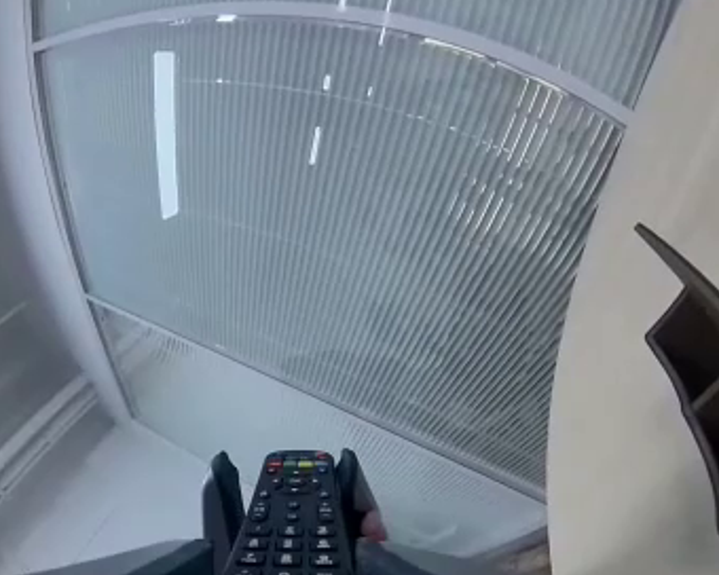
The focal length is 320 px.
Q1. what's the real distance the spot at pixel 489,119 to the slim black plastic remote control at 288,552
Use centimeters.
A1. 77.3 centimeters

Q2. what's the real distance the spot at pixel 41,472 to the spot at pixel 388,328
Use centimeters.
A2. 257.7 centimeters

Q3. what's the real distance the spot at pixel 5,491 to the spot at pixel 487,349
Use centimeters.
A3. 268.4 centimeters

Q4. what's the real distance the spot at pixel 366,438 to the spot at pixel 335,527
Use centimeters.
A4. 118.1 centimeters

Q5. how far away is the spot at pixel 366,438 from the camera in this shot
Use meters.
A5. 1.163 meters

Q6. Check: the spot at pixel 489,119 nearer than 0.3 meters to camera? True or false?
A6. false

